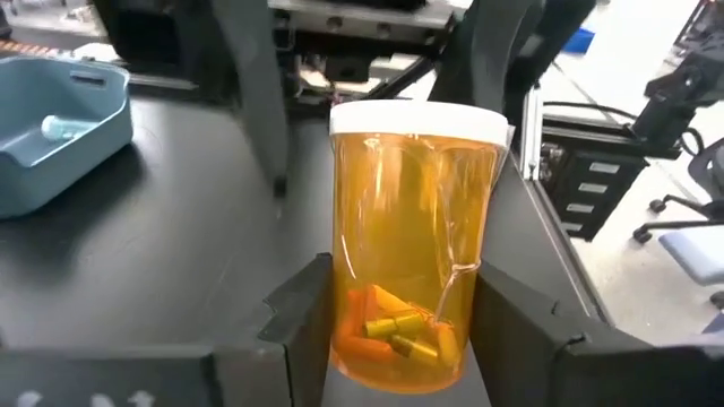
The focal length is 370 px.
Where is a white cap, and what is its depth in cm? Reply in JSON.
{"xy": [466, 122], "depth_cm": 7.9}
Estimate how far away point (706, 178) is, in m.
1.746
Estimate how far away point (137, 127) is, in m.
0.479
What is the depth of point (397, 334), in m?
0.085
